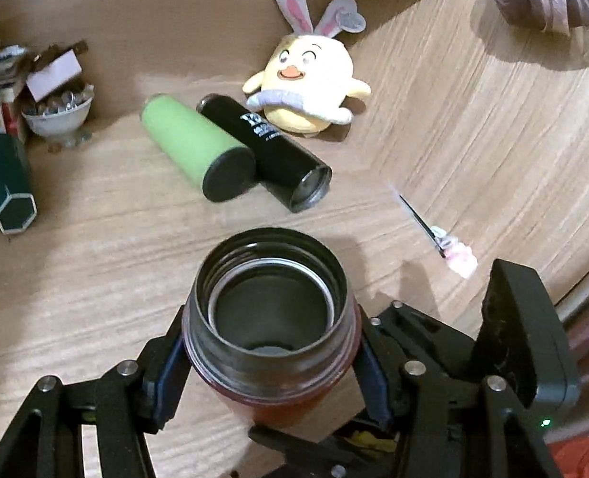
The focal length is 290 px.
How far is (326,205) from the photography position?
365 millimetres

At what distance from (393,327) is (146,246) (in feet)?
0.691

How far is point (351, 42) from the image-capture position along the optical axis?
0.441 metres

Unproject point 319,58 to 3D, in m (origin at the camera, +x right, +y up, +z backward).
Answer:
(0.043, 0.276, -0.387)

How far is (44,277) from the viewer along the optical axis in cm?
17.1

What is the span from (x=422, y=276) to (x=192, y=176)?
0.930ft

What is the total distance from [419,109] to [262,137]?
0.255 metres

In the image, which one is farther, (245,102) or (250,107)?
(245,102)

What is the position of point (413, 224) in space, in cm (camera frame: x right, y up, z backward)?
(17.5, 2.1, -40.6)

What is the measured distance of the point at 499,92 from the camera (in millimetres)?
282

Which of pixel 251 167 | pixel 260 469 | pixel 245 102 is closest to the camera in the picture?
pixel 260 469

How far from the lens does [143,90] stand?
0.383m

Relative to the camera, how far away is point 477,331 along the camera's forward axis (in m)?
0.295

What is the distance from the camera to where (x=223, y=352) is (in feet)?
0.259

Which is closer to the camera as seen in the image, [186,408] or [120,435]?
[120,435]

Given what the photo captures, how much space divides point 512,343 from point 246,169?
0.902 feet

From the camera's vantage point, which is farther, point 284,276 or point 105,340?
point 105,340

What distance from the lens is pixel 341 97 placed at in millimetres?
426

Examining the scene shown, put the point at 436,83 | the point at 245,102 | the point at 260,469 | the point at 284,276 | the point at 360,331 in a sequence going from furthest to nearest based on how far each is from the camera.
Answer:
1. the point at 245,102
2. the point at 436,83
3. the point at 260,469
4. the point at 284,276
5. the point at 360,331

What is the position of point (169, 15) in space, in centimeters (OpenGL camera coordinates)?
(-17.9, 33.7, -31.4)

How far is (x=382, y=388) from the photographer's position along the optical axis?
74mm

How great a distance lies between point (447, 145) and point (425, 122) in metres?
0.050

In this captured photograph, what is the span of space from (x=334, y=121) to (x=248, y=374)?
412 millimetres
